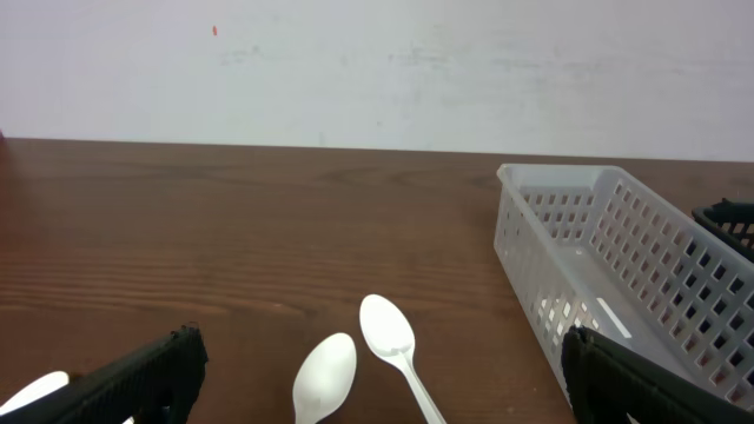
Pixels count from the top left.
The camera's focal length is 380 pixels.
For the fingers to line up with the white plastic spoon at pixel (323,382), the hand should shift 3.7 centimeters to the left.
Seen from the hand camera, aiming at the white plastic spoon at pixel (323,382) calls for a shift down.
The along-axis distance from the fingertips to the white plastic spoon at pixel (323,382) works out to 10.7 centimeters.
